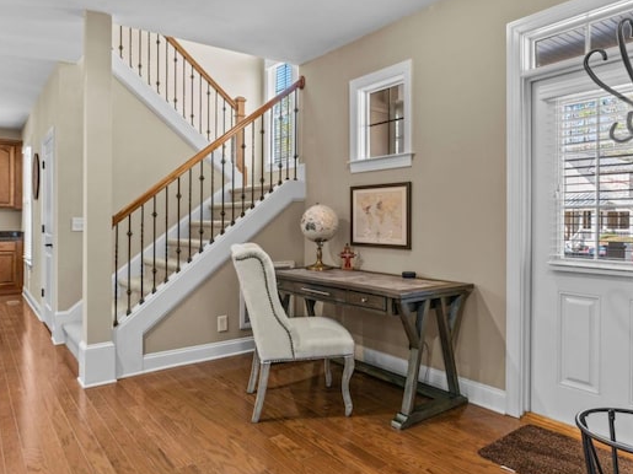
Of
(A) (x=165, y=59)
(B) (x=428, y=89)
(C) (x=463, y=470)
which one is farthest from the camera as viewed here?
(A) (x=165, y=59)

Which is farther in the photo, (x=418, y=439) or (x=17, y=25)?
(x=17, y=25)

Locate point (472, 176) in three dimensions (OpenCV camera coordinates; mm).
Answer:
(995, -388, 3071)

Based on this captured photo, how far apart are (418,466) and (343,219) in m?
2.19

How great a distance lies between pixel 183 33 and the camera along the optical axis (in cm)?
373

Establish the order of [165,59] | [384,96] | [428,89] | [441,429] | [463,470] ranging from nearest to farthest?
[463,470] → [441,429] → [428,89] → [384,96] → [165,59]

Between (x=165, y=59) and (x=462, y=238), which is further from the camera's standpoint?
(x=165, y=59)

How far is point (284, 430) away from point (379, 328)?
1335mm

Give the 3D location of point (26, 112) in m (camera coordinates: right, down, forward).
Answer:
(-4.10, -1.76, 6.63)

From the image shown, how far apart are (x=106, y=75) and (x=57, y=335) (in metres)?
2.61

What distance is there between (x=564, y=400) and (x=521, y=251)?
87 cm

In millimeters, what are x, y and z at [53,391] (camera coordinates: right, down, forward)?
(-1826, 1071, 3254)

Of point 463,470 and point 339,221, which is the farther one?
point 339,221

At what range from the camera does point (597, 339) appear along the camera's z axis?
2.57 metres

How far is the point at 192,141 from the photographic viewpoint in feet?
17.1

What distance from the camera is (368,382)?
351 cm

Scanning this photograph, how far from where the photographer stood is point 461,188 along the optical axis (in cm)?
314

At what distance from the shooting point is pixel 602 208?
2.57m

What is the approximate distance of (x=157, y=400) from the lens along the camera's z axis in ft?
10.1

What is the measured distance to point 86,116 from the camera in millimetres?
3385

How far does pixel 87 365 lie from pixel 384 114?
2954mm

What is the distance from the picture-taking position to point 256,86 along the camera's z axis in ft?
22.1

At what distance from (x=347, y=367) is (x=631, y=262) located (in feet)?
5.34
